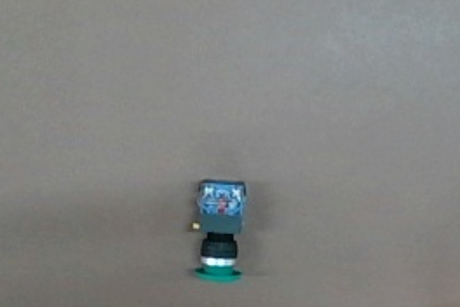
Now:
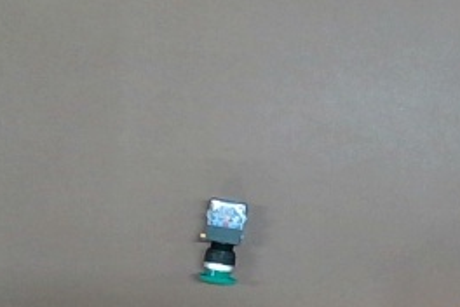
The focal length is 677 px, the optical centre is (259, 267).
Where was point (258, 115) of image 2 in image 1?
[248, 73]
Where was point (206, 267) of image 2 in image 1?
[204, 262]
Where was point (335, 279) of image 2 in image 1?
[357, 260]
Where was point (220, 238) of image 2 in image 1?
[216, 228]
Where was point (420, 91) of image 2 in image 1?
[445, 24]
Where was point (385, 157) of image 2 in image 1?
[407, 110]
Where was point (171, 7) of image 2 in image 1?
out of view
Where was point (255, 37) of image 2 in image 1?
out of view
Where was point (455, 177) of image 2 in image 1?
out of view
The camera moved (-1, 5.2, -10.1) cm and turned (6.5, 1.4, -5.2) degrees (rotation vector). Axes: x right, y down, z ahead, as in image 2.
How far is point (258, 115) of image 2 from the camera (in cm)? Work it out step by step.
Match in image 1: (248, 73)
Lens distortion: small
With the camera's turn undone = (248, 73) rotated by (-6.5, -1.4, 5.2) degrees = (246, 153)
Parallax in y = 153 - 115 = 38 px
Pixels from centre = 153 - 267 = -114 px
Depth = (focal length · move down - pixels from centre · move ahead) / parallax = (677 · 5.2 - (-114) · (-10.1)) / 38 = (3520.4 - 1151.4) / 38 = 2369 / 38 = 62.3 cm
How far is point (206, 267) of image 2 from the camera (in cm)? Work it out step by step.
Match in image 1: (204, 262)
Lens distortion: small
With the camera's turn undone = (204, 262) rotated by (-6.5, -1.4, 5.2) degrees = (184, 333)
Parallax in y = 333 - 267 = 66 px
Pixels from centre = 333 - 267 = 66 px
Depth = (focal length · move down - pixels from centre · move ahead) / parallax = (677 · 5.2 - 66 · (-10.1)) / 66 = (3520.4 - (-666.6)) / 66 = 4187 / 66 = 63.4 cm
